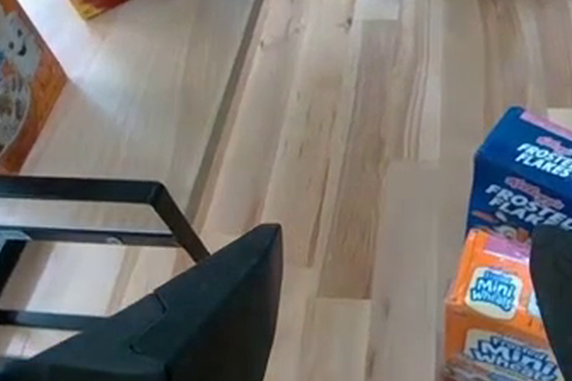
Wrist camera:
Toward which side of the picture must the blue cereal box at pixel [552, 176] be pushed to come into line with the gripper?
left
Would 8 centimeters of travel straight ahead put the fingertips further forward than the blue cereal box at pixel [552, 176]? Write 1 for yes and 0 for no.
0
